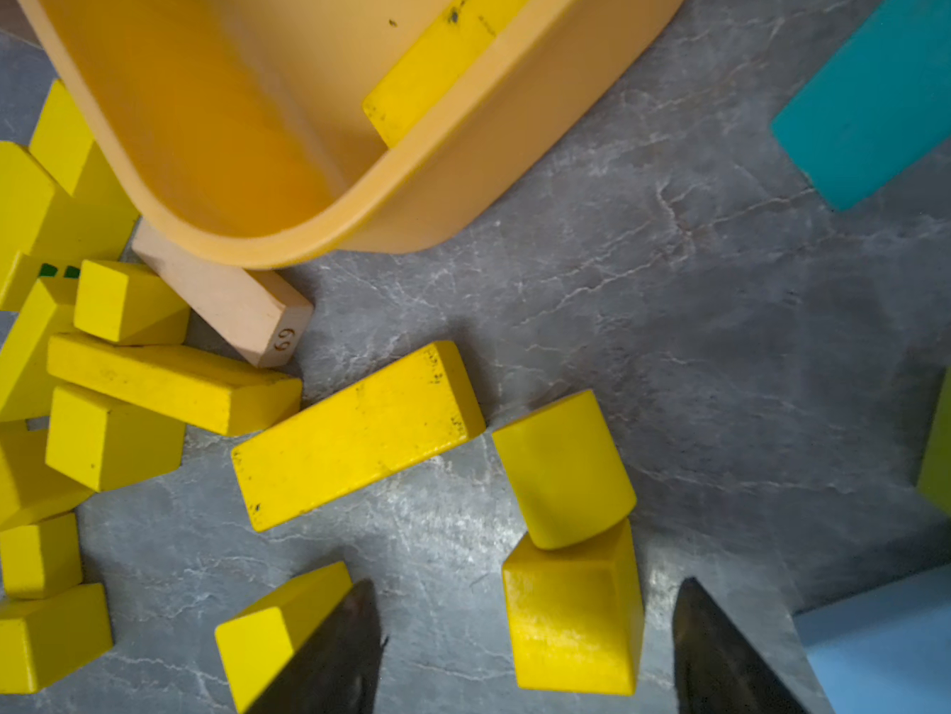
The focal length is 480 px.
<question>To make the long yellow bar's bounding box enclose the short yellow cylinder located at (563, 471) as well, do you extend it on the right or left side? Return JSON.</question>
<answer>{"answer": "right"}</answer>
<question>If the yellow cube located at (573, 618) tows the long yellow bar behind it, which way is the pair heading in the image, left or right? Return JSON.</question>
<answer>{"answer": "right"}</answer>
